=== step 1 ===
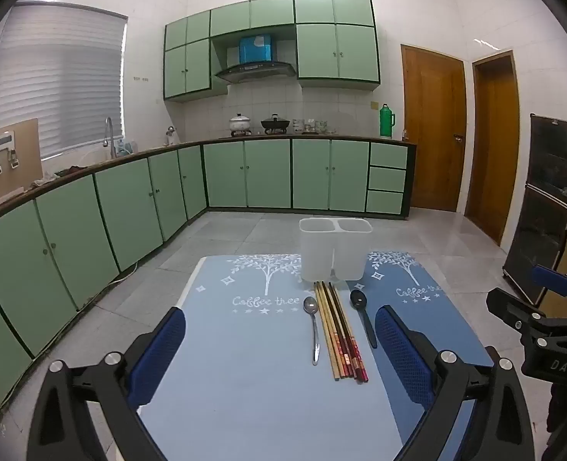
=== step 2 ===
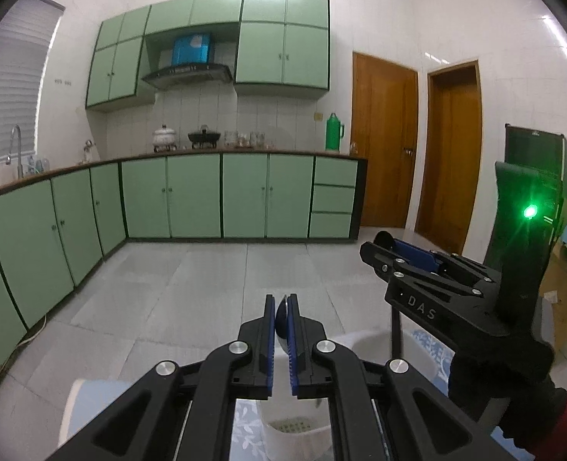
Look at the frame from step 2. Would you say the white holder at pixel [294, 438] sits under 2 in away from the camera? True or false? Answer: false
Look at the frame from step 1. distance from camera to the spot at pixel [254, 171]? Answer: I'd say 88.7 in.
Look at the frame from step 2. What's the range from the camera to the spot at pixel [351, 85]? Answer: About 81.8 in.
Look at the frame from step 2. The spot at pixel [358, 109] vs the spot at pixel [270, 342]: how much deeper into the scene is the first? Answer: 82.1 in, approximately.
